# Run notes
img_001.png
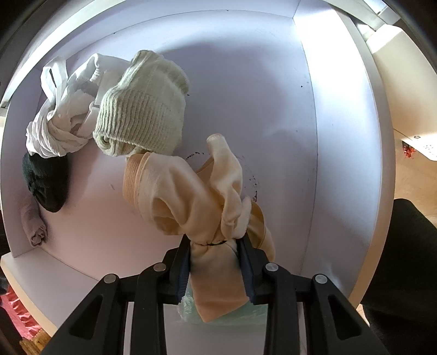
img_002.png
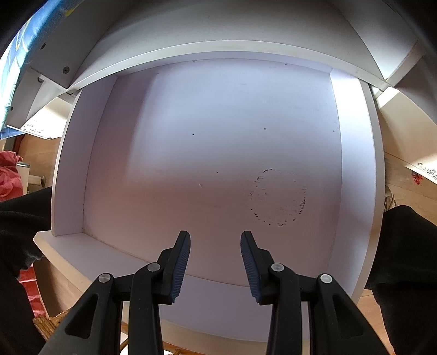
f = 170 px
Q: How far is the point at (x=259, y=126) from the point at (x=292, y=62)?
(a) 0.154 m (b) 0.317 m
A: (a) 0.154 m
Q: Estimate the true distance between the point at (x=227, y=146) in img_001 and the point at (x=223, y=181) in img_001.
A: 0.024 m
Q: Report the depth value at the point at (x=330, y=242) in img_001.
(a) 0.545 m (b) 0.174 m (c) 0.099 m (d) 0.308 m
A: (c) 0.099 m
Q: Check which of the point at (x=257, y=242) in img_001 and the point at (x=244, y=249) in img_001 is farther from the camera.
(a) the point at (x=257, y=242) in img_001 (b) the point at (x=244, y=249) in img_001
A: (a) the point at (x=257, y=242) in img_001
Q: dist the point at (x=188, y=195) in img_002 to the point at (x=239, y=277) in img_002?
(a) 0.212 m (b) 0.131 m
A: (b) 0.131 m
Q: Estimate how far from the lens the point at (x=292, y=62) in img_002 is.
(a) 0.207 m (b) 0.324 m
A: (a) 0.207 m
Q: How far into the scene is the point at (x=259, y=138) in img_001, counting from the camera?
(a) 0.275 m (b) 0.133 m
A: (b) 0.133 m
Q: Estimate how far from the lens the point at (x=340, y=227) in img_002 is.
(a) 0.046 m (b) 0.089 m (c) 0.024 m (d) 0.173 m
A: (d) 0.173 m
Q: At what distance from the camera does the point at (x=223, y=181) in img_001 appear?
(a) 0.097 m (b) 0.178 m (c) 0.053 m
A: (a) 0.097 m
